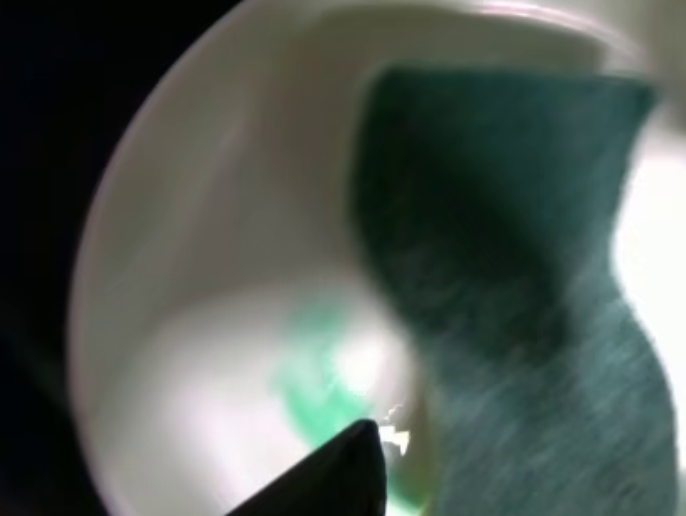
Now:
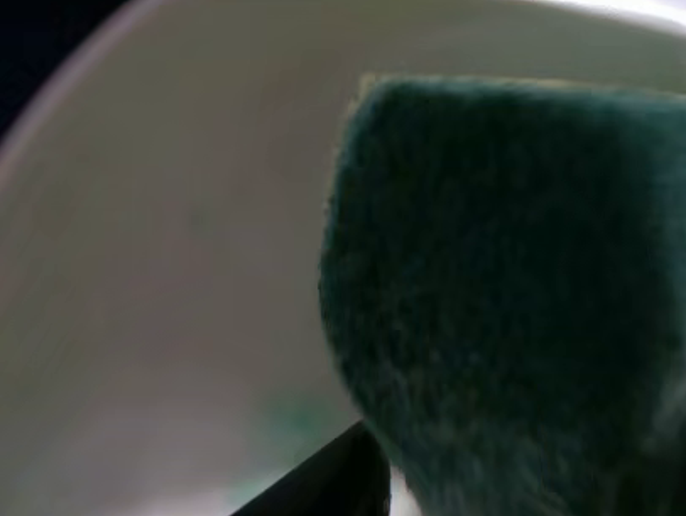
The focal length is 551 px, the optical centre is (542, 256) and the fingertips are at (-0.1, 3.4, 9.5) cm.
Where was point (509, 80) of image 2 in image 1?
[464, 63]
